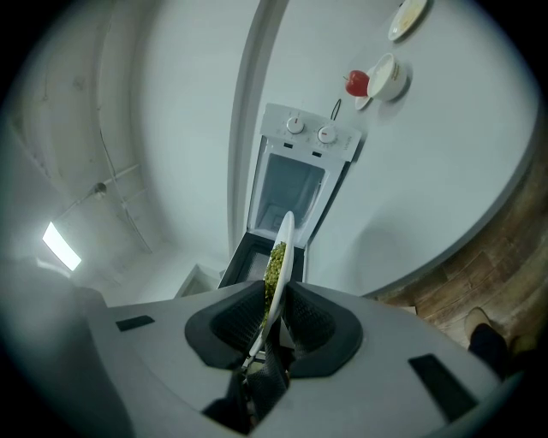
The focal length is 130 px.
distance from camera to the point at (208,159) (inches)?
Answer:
43.5 inches
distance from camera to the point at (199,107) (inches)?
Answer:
31.9 inches
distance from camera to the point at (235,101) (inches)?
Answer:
30.8 inches
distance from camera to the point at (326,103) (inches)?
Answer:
29.2 inches
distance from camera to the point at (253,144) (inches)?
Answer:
42.8 inches
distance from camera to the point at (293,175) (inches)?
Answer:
24.0 inches
